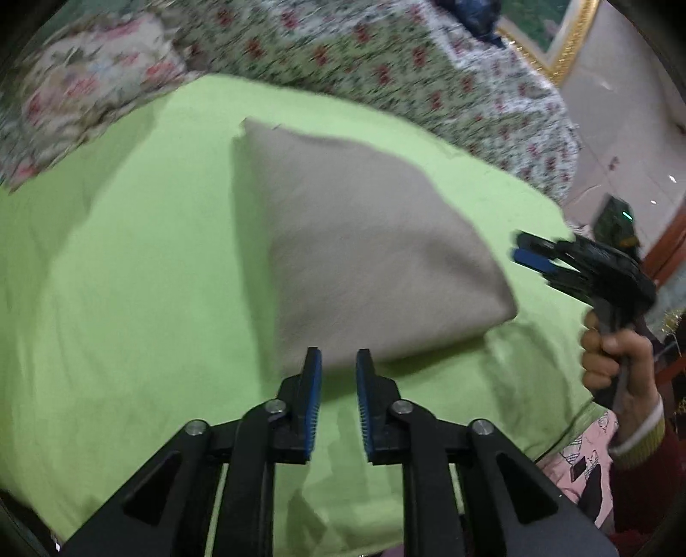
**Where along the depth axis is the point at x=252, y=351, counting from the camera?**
Around 6.6 inches

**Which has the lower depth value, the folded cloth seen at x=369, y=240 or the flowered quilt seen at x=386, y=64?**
The folded cloth

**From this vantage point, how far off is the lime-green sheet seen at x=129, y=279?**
Around 6.2 inches

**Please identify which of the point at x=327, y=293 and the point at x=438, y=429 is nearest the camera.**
The point at x=438, y=429

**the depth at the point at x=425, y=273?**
Around 7.9 inches

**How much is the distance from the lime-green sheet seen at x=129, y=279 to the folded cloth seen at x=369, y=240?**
Around 7.3 inches

